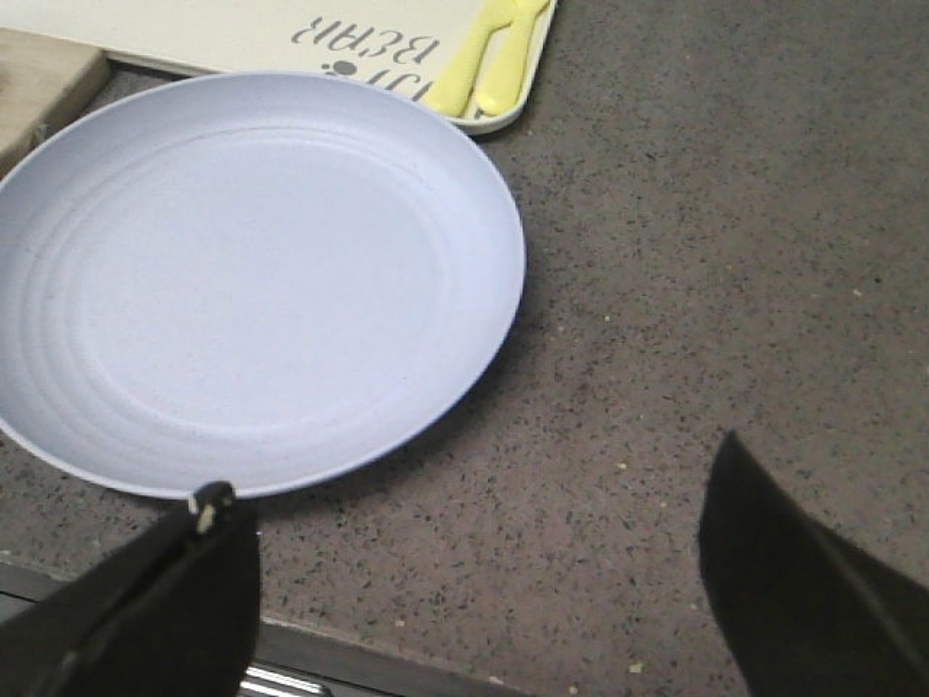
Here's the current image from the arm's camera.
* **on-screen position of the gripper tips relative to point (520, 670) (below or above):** above
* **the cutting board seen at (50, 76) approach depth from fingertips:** 0.29 metres
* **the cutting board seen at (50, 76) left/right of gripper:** left
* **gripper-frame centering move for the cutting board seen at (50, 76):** 0.21 metres to the left, 0.06 metres up
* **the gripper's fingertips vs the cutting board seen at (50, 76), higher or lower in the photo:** lower
